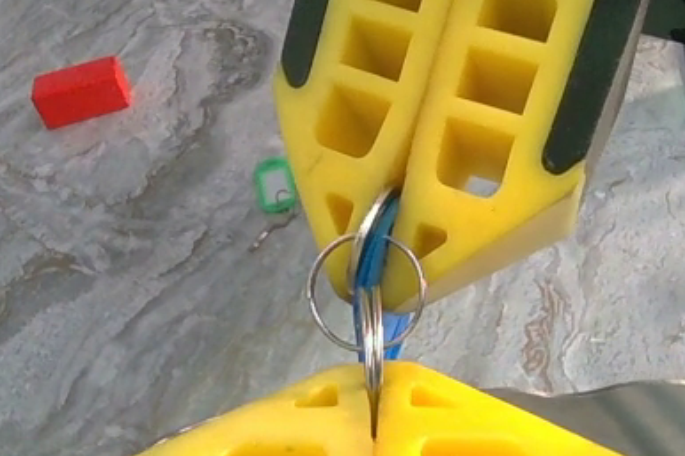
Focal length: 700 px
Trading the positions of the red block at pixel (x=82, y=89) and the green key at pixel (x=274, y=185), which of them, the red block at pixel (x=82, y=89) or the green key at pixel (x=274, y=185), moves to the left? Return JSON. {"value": "the green key"}
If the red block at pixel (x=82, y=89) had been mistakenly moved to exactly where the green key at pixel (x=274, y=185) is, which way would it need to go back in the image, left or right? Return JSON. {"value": "left"}
